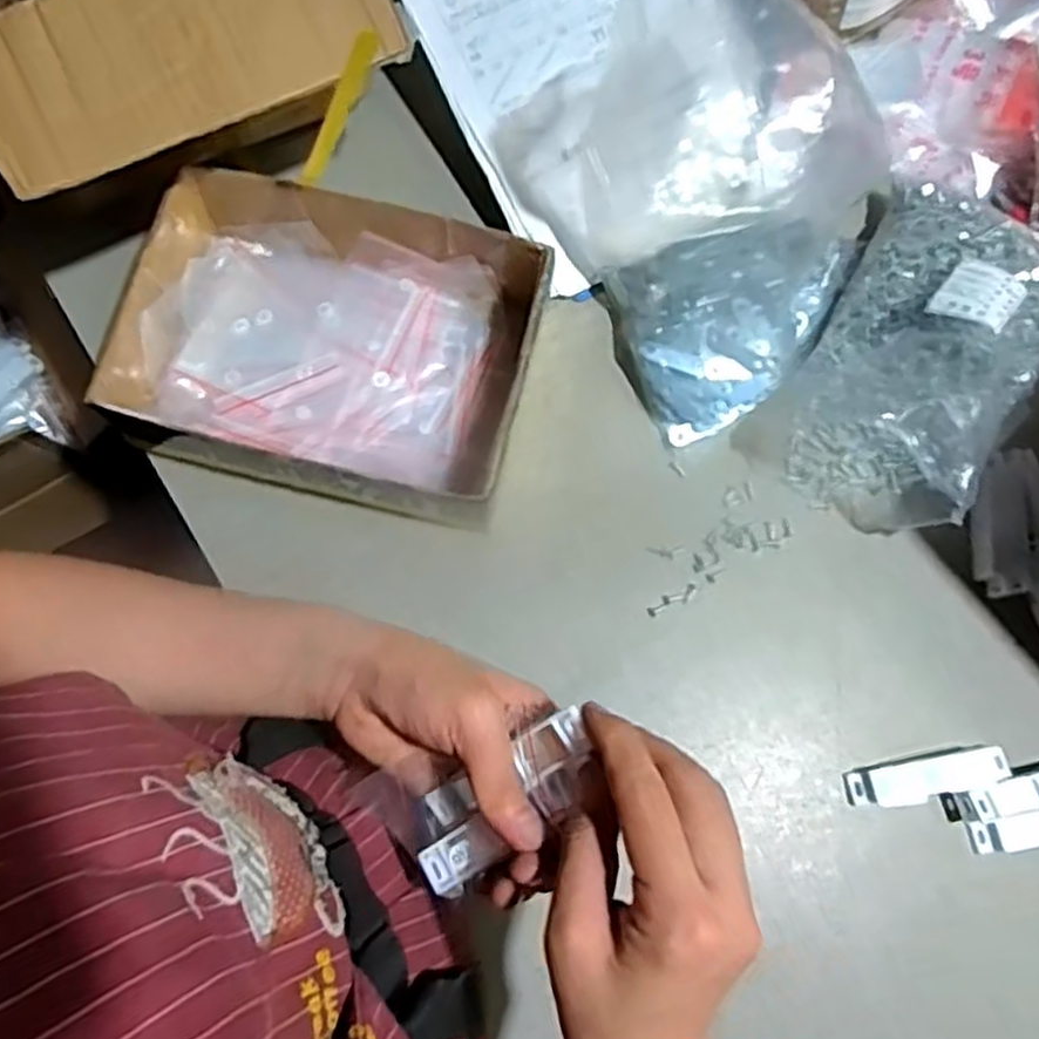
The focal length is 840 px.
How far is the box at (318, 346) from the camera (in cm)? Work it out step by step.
Edge pixels: (121, 293), (520, 393)
Physical span ≈ 27.1 cm
Span in the image = √((520 − 121)² + (393 − 293)²) = 411 px
Distance = focal length × physical span / span in the image = 840 × 27.1 / 411 = 55.4 cm
